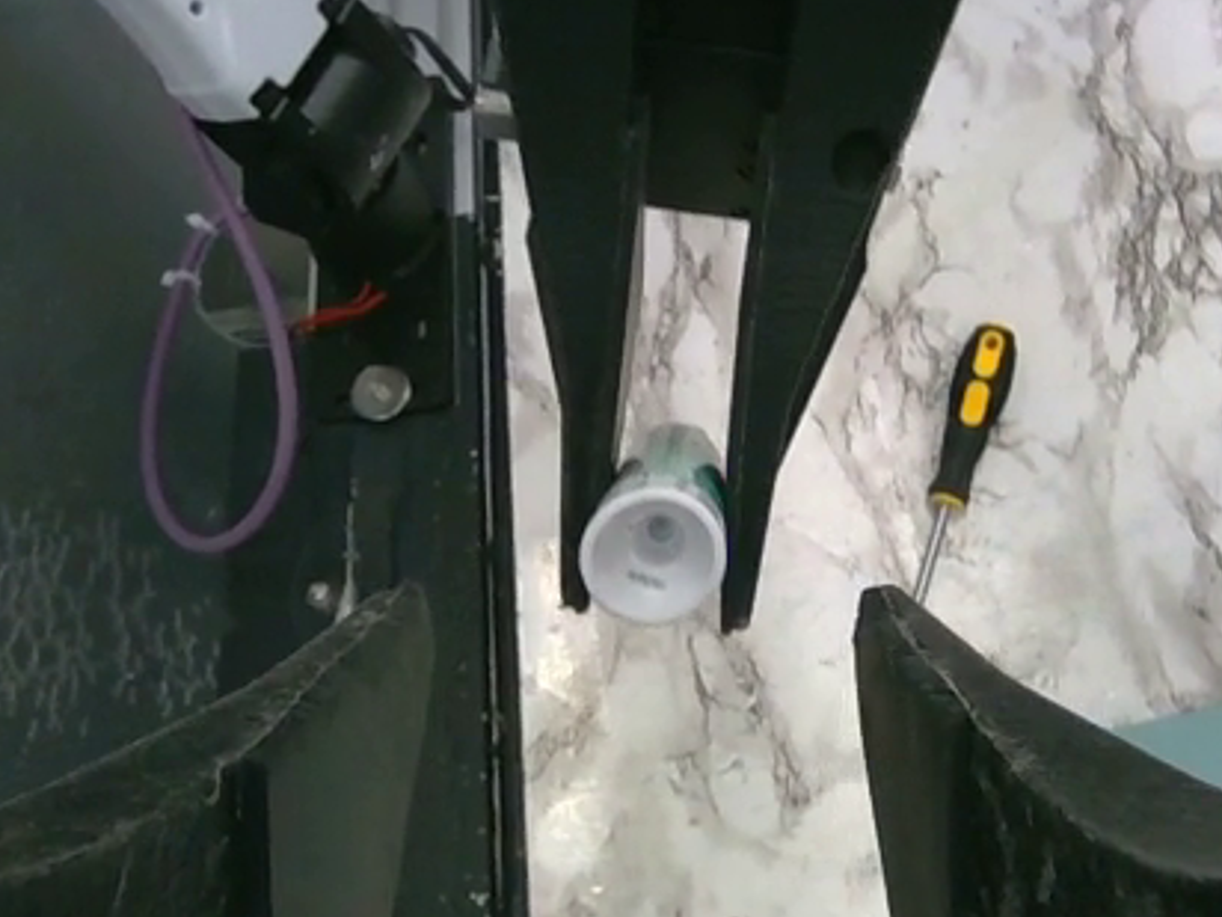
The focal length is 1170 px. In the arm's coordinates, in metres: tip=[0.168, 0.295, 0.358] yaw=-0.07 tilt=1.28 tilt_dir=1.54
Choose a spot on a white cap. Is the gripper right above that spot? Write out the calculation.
White cap: at (656, 538)
Where the gripper would land: (654, 631)
Gap right in the image ≈ 0.001 m
Gap up in the image ≈ 0.011 m
Image right, in the arm's axes = (cos(yaw), sin(yaw)) = (cos(-0.07), sin(-0.07)) = (0.998, -0.070)
Image up, in the arm's axes = (-sin(yaw), cos(yaw)) = (0.070, 0.998)
Move = gap right · image right + gap up · image up = 0.001 · (0.998, -0.070) + 0.011 · (0.070, 0.998) = (0.002, 0.011) m
New position = tip + move = (0.168, 0.295) + (0.002, 0.011) = (0.170, 0.306) m
Distance to move = √(0.002² + 0.011²) = 0.011 m
Lined up (within 0.02 m)? 0.011 < 0.02, so yes
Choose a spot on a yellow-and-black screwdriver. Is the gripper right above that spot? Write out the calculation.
Yellow-and-black screwdriver: at (986, 369)
Where the gripper would land: (654, 631)
Gap right in the image ≈ 0.096 m
Gap up in the image ≈ 0.192 m
Image right, in the arm's axes = (cos(yaw), sin(yaw)) = (cos(-0.07), sin(-0.07)) = (0.998, -0.070)
Image up, in the arm's axes = (-sin(yaw), cos(yaw)) = (0.070, 0.998)
Move = gap right · image right + gap up · image up = 0.096 · (0.998, -0.070) + 0.192 · (0.070, 0.998) = (0.109, 0.185) m
New position = tip + move = (0.168, 0.295) + (0.109, 0.185) = (0.277, 0.480) m
Distance to move = √(0.109² + 0.185²) = 0.215 m
Lined up (within 0.02 m)? 0.215 ≥ 0.02, so no
